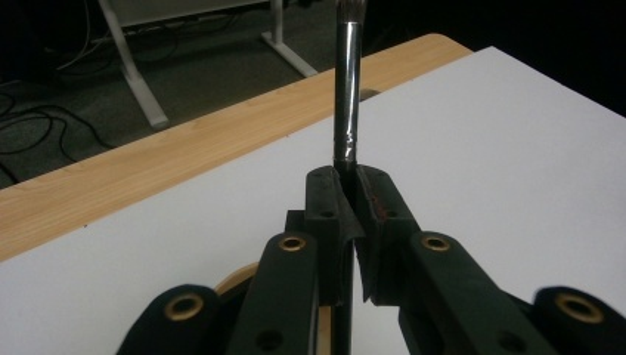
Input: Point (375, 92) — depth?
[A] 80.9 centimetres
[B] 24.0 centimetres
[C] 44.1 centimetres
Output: [C]
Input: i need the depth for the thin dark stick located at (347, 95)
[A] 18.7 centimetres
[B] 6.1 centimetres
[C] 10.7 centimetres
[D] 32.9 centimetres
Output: [C]
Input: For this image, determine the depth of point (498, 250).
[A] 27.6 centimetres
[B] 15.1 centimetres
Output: [A]
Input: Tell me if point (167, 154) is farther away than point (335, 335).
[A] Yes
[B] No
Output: [A]
